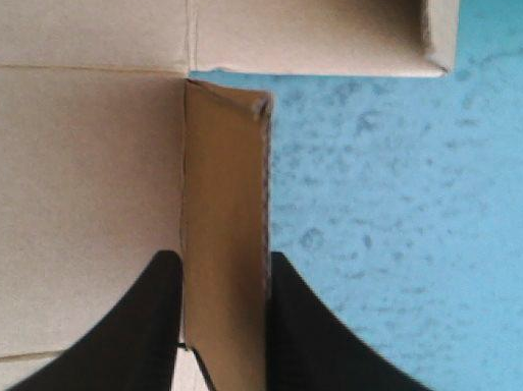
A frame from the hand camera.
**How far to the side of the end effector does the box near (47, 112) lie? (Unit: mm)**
54 mm to the left, more or less.

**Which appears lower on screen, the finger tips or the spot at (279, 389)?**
In the image, the spot at (279, 389) appears lower than the finger tips.

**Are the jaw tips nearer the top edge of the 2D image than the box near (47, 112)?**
No.

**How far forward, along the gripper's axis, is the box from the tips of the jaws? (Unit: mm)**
Approximately 49 mm.

